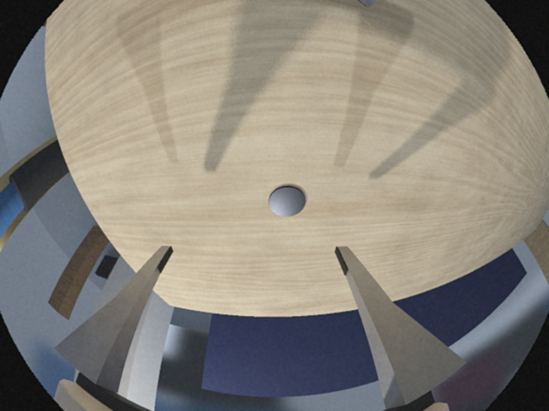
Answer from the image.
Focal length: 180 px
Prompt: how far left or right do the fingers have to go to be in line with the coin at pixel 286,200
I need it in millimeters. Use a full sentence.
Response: Lining my fingers up with the coin at pixel 286,200 takes a sideways move of 22 millimeters to the right.

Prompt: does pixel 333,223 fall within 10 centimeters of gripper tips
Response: yes

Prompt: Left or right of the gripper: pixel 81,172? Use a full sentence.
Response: Relative to the gripper, pixel 81,172 is on the left.

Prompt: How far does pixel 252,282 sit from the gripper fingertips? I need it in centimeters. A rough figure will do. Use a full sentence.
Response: The distance from the fingertips to pixel 252,282 is 11 centimeters.

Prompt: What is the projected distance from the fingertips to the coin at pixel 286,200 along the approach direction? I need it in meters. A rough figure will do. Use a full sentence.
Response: Measured along the approach axis, the fingertips are short of the coin at pixel 286,200 by 0.03 meters.

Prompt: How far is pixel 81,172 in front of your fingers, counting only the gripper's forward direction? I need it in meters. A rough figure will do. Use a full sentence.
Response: The forward offset of pixel 81,172 from the gripper's fingertips along the gripper's axis is 0.03 meters.

